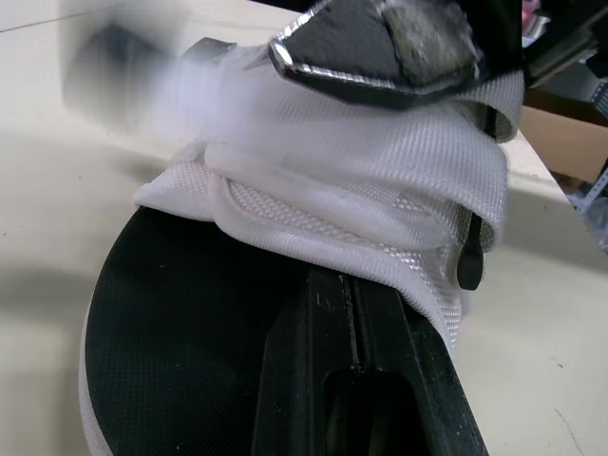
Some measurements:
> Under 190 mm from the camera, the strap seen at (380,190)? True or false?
True
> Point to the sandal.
(170,314)
